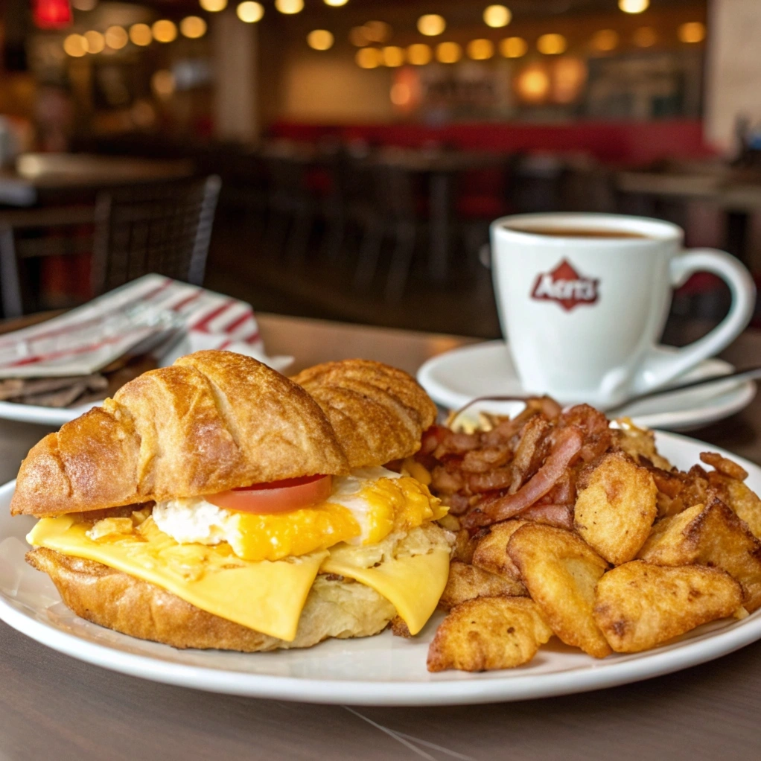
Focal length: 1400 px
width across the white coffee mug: 5.2 in.
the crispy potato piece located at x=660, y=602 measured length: 1.8 in.
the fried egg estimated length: 3.6 in.
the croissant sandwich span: 5.3 in.
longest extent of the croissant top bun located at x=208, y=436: 5.2 in.
